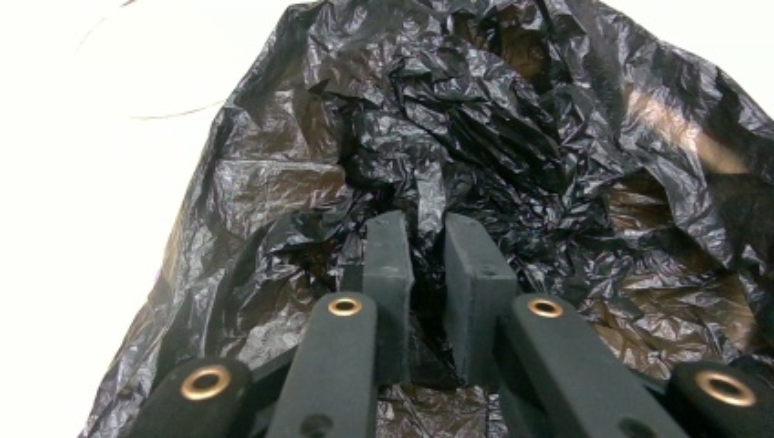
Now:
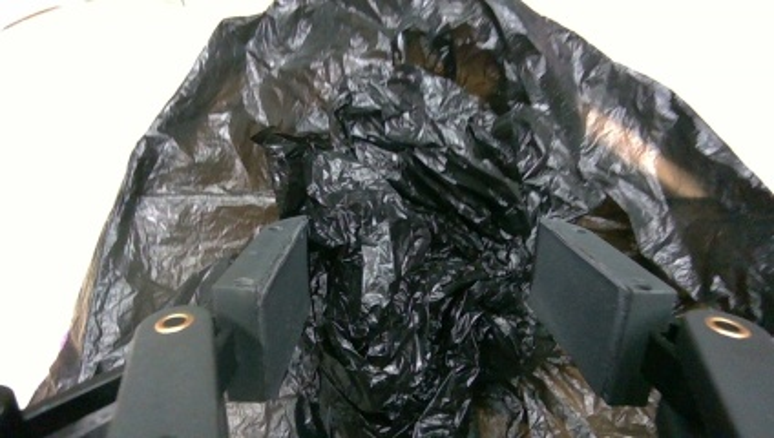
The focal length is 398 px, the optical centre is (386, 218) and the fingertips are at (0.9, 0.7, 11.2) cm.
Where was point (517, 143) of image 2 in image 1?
[558, 113]
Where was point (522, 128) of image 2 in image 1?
[564, 100]
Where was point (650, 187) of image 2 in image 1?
[690, 163]
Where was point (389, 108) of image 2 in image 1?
[438, 72]
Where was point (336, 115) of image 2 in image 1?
[390, 78]
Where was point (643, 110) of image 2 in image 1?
[687, 88]
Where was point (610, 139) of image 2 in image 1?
[652, 118]
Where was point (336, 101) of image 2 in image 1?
[391, 65]
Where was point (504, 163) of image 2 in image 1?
[544, 122]
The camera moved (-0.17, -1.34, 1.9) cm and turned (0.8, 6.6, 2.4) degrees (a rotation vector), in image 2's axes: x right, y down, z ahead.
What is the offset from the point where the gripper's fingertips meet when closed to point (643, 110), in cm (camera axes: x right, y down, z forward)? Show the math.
Match in image 1: (687, 88)
Lens distortion: small
Corrected for the turn = (687, 88) rotated by (-0.8, -6.6, -2.4) degrees = (614, 93)
Parallax in x = 614 - 643 = -29 px
Pixels from centre = 614 - 386 = 228 px
Depth = (focal length * move right - pixels from centre * move ahead) / parallax = (398 * (-0.17) - 228 * 1.9) / (-29) = (-67.66 - 433.2) / (-29) = -500.86 / (-29) = 17.3 cm
Right of the camera ~ 11.3 cm
Down from the camera ~ -4.8 cm
Offset = (right, down, depth) - fingertips = (11.3, -4.8, 17.3) - (0.9, 0.7, 11.2) = (10.4, -5.5, 6.1) cm
Would the fingertips close on that exact spot? no
